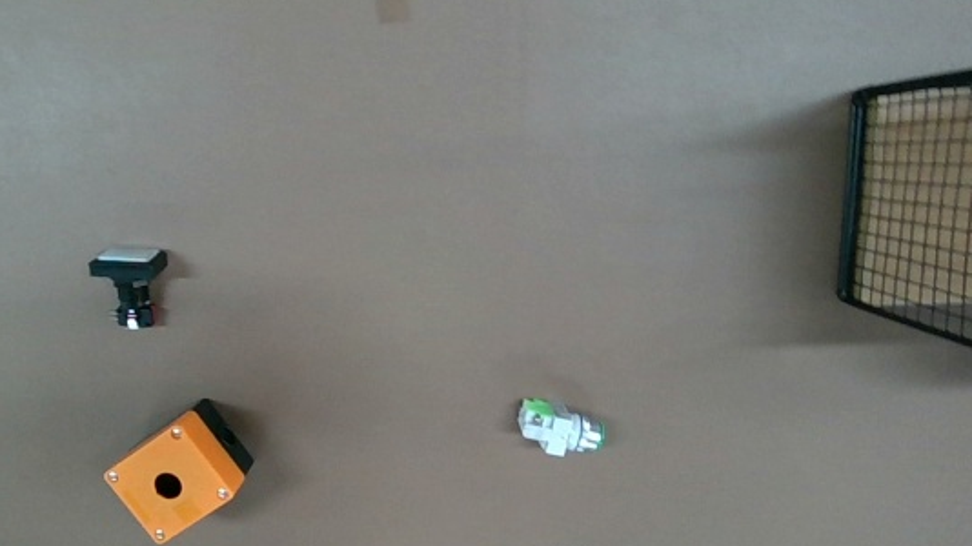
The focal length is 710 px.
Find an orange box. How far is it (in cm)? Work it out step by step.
Position in the image: (184, 472)
Edges: (132, 511), (233, 437)
Size in pixels = √((233 − 132)² + (511 − 437)²) = 125 px
True size ≈ 9.3 cm
Distance = focal length × true size ÷ size in pixels = 710 × 9.3 ÷ 125 = 52.8 cm
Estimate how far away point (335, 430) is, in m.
0.583
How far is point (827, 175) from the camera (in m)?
0.515
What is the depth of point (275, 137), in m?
0.537
